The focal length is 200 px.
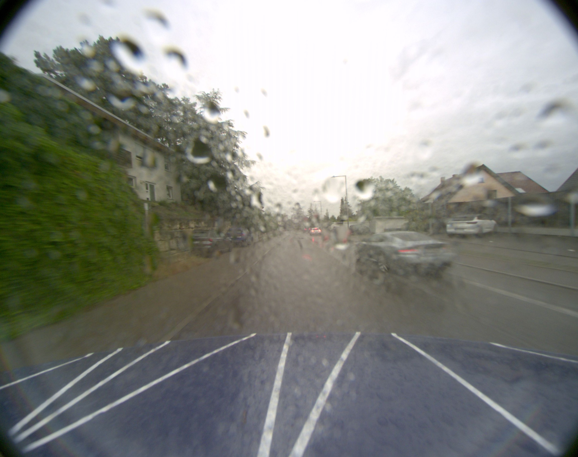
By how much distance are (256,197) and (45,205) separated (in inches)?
807

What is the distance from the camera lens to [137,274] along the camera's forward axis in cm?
568

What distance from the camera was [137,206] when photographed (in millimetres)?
6887

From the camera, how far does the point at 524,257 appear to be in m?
8.15

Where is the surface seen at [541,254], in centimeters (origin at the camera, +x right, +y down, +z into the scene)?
(1037, 99, 836)

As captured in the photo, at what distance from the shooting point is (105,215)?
5.34m

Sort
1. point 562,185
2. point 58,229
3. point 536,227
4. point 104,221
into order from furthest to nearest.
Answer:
point 562,185
point 536,227
point 104,221
point 58,229

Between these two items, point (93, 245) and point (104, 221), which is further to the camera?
point (104, 221)

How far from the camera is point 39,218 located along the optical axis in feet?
12.2

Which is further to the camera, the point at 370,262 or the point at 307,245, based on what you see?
the point at 307,245

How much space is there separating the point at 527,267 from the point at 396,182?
43.7 metres

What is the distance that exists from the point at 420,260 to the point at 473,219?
12969 mm

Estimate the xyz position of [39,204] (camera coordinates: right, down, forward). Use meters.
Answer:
(-4.81, -0.50, 3.89)

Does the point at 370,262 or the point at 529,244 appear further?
the point at 529,244

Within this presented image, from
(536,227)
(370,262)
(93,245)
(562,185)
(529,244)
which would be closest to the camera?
(93,245)

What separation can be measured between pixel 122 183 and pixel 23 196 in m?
3.39

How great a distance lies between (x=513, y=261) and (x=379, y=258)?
17.7 feet

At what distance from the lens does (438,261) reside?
423 centimetres

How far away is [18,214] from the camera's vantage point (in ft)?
11.5

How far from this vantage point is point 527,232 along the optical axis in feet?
45.9

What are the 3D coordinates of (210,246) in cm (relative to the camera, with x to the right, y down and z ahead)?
(-418, 84, 1064)

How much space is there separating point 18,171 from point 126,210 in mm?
2684

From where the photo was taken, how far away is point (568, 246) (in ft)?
31.7
